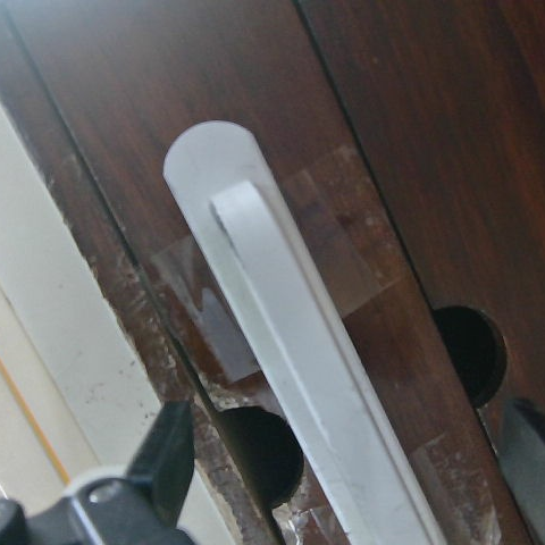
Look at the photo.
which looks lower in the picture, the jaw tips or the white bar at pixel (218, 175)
the jaw tips

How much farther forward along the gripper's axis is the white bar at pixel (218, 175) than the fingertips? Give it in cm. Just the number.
1.4

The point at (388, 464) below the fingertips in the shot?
yes

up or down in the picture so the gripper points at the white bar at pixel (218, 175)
up

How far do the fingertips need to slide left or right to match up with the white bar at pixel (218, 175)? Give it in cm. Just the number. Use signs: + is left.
3.8

